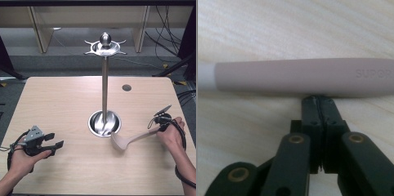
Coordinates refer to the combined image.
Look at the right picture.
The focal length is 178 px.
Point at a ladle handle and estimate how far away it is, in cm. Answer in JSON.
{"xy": [311, 76], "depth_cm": 9.1}
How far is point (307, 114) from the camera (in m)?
0.080
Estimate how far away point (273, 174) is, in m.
0.050
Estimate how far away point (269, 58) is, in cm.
11.3
